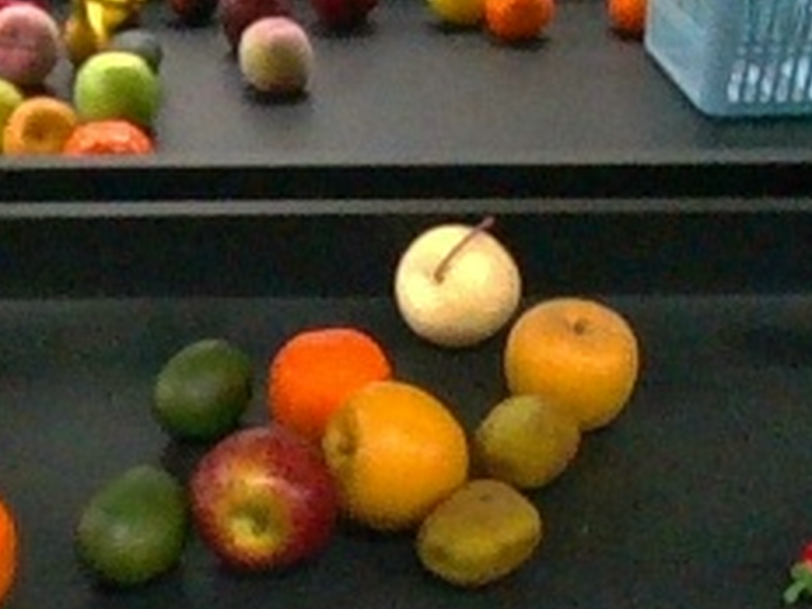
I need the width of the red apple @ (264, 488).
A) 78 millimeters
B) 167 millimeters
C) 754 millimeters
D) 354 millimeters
A

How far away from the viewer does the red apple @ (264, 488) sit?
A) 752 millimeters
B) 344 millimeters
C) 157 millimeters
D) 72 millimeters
A

